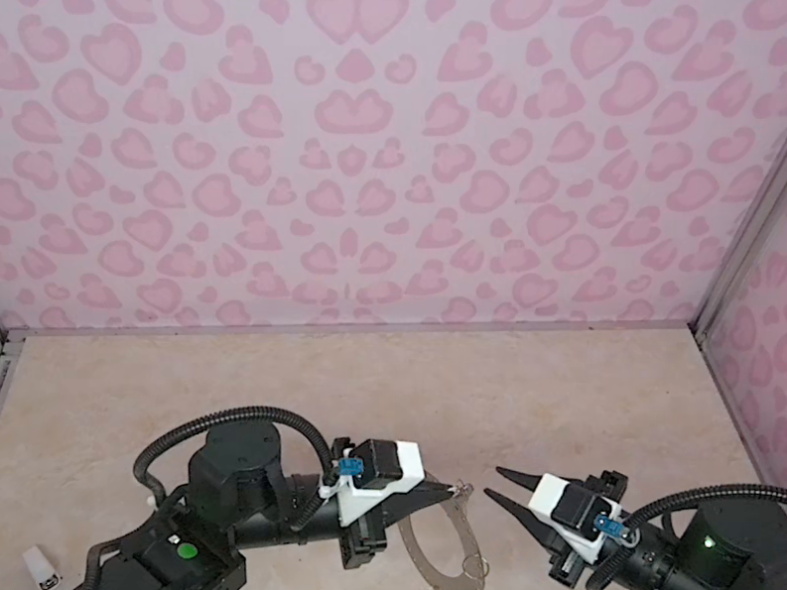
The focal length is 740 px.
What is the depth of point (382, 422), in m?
1.116
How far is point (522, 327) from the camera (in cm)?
125.3
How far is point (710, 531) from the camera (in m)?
0.516
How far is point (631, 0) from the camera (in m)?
0.880
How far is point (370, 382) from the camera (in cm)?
116.7
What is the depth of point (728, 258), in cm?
115.9
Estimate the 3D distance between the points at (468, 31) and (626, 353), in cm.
58.0
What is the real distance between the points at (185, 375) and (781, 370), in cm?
89.7
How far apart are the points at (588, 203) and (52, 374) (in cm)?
86.7
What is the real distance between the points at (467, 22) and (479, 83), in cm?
7.9
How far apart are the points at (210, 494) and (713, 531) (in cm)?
35.4
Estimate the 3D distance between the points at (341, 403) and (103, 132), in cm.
51.2
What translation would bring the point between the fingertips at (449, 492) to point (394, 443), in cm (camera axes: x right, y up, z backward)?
-5.9, 4.9, 9.6
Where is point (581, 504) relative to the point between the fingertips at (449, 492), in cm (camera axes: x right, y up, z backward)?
7.0, 0.8, 12.6
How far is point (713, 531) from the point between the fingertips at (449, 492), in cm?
21.0
